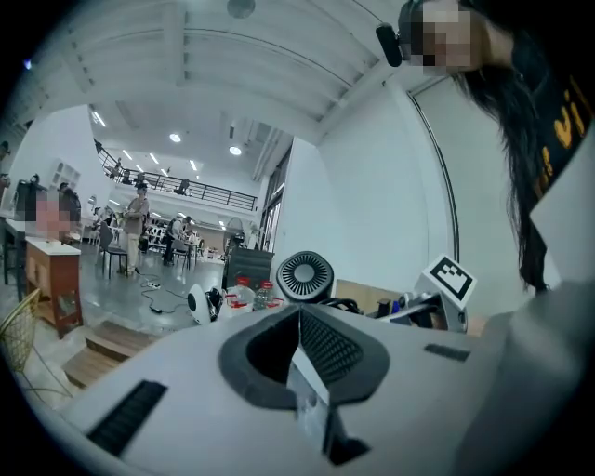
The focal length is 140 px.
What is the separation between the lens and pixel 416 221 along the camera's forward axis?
22.99 inches

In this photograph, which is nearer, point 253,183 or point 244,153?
point 244,153

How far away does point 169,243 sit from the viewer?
8.811 ft

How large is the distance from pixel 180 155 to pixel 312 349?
6573 mm

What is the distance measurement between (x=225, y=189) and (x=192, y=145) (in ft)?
7.122

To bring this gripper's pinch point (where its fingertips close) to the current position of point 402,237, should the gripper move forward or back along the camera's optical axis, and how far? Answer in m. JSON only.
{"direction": "forward", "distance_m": 0.533}

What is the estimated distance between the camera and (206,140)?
13.541ft

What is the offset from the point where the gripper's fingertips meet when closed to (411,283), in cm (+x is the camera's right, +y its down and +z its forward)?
(53.4, 17.2, 43.8)

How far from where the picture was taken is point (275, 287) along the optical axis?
150.7 cm

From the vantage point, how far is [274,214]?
407.7 cm

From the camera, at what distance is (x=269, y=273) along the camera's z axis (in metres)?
1.550

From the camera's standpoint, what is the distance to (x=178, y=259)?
3204mm

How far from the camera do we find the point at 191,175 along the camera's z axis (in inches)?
179.49

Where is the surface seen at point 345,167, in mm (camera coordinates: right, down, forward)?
(428, -625, 1170)

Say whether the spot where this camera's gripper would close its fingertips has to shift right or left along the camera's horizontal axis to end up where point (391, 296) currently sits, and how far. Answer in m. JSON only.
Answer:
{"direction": "right", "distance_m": 0.458}

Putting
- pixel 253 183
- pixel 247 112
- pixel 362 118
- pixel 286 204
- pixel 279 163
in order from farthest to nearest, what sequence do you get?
pixel 253 183 > pixel 279 163 > pixel 286 204 > pixel 247 112 > pixel 362 118

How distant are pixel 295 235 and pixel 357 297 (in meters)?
1.187

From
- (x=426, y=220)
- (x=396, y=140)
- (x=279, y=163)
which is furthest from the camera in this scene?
(x=279, y=163)

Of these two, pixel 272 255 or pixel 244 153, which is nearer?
pixel 272 255

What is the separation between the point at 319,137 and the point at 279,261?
187.0 centimetres

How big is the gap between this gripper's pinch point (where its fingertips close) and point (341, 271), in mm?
955

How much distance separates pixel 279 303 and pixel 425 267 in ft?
3.442

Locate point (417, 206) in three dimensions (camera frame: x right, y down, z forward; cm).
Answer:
(61.0, -15.0, 58.2)

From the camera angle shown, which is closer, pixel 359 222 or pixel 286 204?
pixel 359 222

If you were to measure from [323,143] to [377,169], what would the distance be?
1.121 metres

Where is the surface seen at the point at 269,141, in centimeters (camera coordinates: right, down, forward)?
(-95.1, -307.9, 401.0)

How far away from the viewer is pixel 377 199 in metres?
0.822
